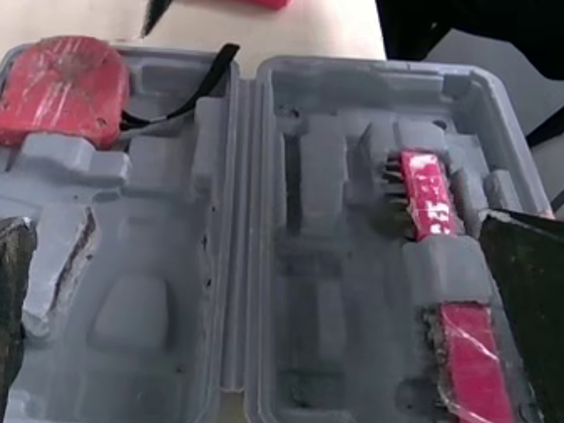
(1) Compute the depth of the point at (364, 2) in camera coordinates.
Solution: 402 millimetres or so.
(2) Compared with the point at (41, 87), is the point at (440, 244) closer to the camera?
Solution: Yes.
(3) Distance from camera: which is greater, the point at (158, 82) or the point at (7, 178)?
Solution: I'd go with the point at (158, 82).
(4) Say the depth of the point at (171, 224).
Solution: Its depth is about 265 millimetres.
(5) Give me the range from the camera to the point at (439, 201).
Solution: About 270 millimetres from the camera.
(6) Distance, the point at (171, 224) to the point at (41, 87)?
Solution: ~96 millimetres
(7) how far is it the point at (364, 2) to the point at (439, 201)
Solution: Straight line: 181 millimetres.
